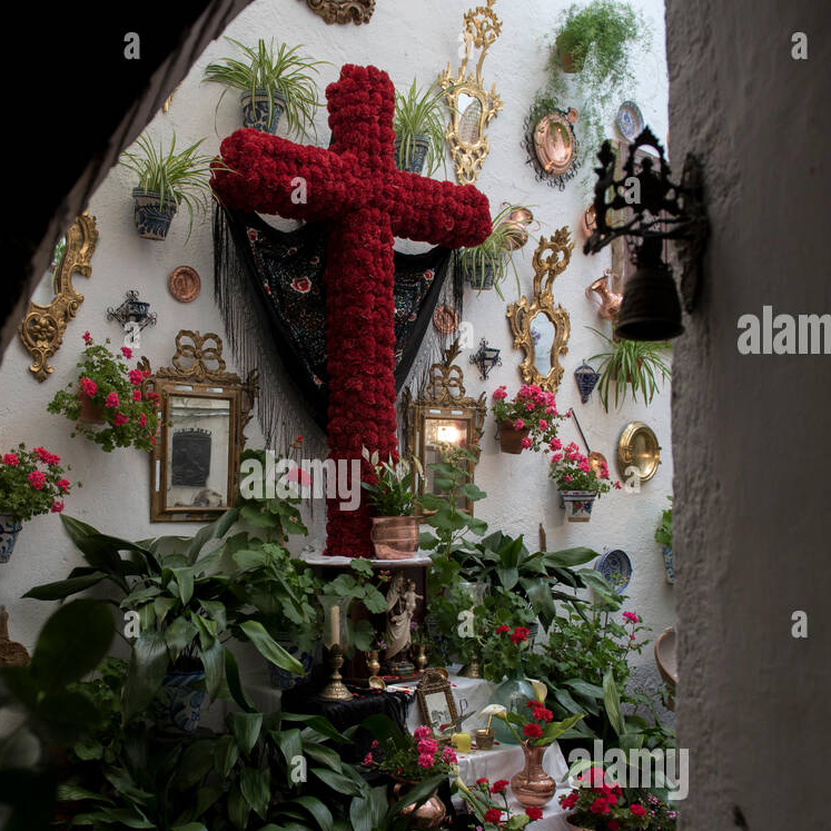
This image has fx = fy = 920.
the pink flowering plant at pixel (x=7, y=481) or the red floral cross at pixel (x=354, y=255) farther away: red floral cross
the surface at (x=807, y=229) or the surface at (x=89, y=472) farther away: surface at (x=89, y=472)
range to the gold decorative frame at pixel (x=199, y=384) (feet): 10.2
